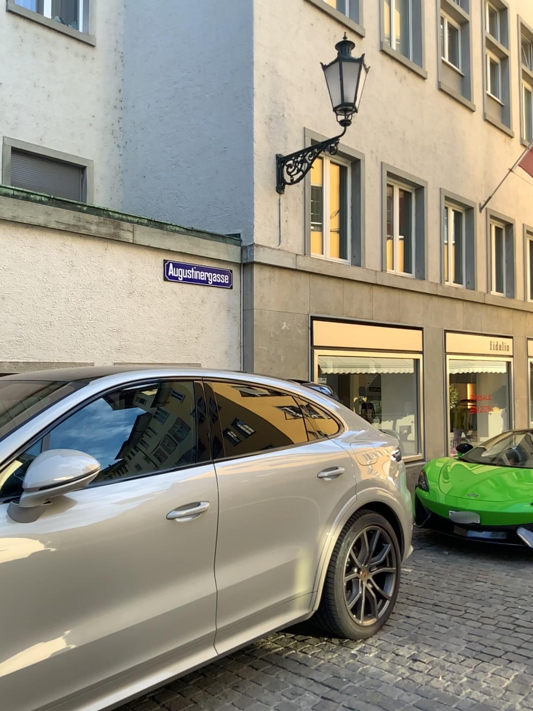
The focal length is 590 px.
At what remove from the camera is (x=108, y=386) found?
8.77 feet

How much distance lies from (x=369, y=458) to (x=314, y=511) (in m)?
0.60

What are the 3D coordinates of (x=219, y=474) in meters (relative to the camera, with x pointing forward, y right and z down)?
(2.79, -0.22, 0.60)

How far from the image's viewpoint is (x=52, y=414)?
239cm

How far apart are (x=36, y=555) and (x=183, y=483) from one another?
0.72 m

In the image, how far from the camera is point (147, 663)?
244cm

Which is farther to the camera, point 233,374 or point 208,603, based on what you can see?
point 233,374

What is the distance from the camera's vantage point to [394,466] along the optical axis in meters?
3.96

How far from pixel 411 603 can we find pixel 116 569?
2.44 metres

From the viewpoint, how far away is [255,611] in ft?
9.64

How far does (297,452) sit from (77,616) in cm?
144

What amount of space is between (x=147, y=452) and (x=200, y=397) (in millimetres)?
407

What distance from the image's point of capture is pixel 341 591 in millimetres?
3389

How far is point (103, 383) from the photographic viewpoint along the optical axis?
267cm

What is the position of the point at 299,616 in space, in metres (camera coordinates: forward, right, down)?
(3.23, 0.19, 1.47)

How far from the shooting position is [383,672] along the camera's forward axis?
3031mm

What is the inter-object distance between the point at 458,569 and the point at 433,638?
4.70ft

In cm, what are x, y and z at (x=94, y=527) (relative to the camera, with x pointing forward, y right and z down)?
(227, -66, 69)

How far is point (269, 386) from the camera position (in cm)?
341
